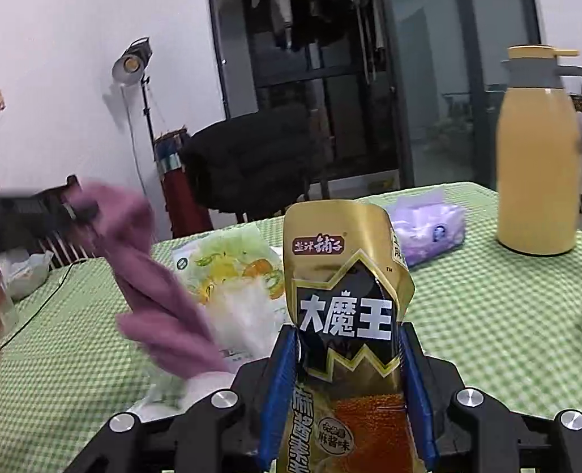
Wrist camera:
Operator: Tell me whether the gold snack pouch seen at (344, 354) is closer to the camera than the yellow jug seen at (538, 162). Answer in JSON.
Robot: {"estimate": true}
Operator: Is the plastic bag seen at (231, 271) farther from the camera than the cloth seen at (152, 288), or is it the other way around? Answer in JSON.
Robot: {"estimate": "plastic bag"}
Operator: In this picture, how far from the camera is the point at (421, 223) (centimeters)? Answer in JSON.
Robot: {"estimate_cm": 47.3}
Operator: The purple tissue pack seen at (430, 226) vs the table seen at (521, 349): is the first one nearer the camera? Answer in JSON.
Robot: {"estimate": false}
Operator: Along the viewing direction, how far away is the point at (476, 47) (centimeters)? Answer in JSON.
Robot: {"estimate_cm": 187.7}
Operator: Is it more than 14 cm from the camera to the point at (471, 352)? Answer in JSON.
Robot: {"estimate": true}
